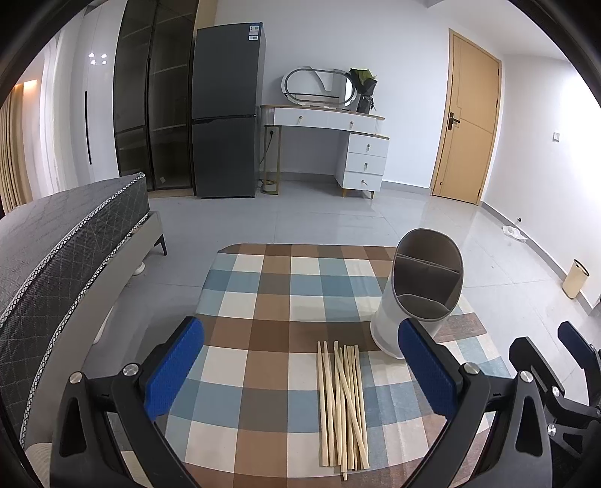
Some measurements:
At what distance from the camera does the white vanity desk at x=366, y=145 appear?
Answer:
1.59 metres
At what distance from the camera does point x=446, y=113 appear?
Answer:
1.77 metres
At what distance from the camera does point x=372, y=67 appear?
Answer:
1.54 metres
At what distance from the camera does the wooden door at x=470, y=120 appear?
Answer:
1.78 metres
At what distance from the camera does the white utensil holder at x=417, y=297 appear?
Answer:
0.29 metres
